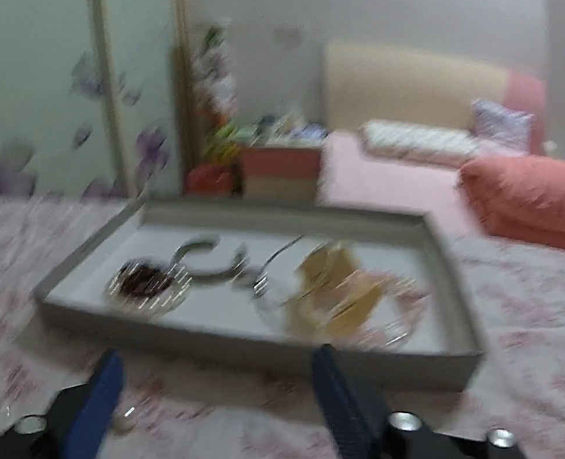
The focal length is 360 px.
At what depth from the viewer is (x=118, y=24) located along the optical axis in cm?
133.2

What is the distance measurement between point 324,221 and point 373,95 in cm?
182.1

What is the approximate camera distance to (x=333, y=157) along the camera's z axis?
1.680 metres

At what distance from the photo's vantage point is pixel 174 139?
6.659 ft

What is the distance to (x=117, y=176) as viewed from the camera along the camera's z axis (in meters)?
1.523

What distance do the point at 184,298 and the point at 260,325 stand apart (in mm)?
69

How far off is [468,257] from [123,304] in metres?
0.340

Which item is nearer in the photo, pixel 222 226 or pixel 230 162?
pixel 222 226

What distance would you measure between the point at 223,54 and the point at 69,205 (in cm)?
171.8

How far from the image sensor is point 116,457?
147mm

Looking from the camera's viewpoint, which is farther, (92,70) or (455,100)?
(455,100)

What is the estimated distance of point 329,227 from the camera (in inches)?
14.64

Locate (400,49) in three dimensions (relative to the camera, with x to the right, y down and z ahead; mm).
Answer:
(738, -1061, 1851)

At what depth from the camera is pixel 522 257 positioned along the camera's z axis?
35.1 cm

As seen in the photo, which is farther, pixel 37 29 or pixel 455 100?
pixel 455 100

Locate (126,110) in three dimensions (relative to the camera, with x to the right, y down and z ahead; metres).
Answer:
(-0.707, -0.578, 1.501)

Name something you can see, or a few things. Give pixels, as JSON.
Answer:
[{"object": "salmon pillow", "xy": [549, 201]}]

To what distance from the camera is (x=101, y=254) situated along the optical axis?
31.5 centimetres
